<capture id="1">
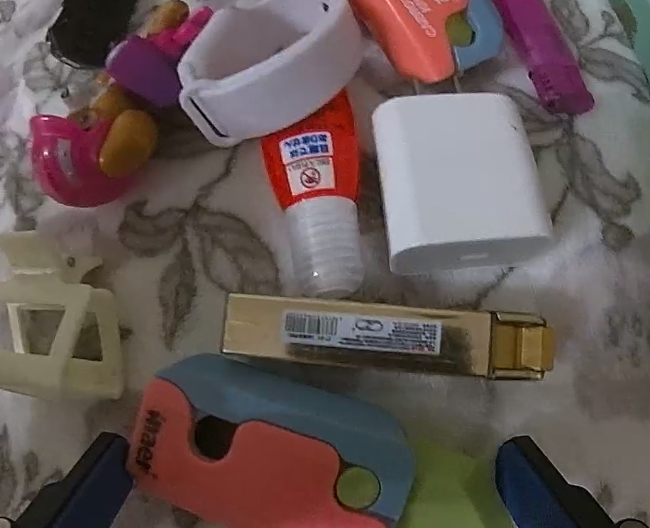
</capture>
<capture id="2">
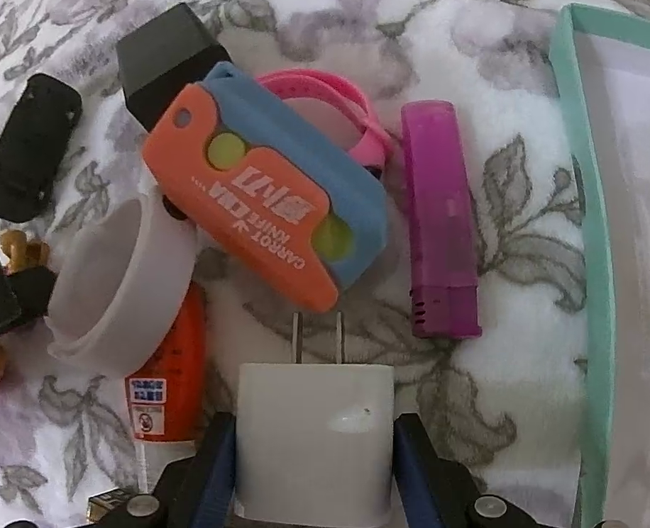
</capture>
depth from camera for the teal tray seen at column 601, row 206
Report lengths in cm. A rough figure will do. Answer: 10 centimeters
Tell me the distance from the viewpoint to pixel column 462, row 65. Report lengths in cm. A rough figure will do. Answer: 15 centimeters
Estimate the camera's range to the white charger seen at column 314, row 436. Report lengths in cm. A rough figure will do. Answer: 10 centimeters
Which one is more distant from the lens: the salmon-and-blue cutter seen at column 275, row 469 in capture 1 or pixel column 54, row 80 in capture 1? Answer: pixel column 54, row 80 in capture 1
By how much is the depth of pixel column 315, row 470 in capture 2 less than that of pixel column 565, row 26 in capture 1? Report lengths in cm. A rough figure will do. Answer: 4 centimeters
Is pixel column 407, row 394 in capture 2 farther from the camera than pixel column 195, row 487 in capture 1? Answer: yes
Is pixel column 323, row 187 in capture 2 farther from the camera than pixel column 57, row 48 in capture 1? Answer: no
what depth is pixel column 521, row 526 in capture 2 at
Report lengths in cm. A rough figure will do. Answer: 6 centimeters
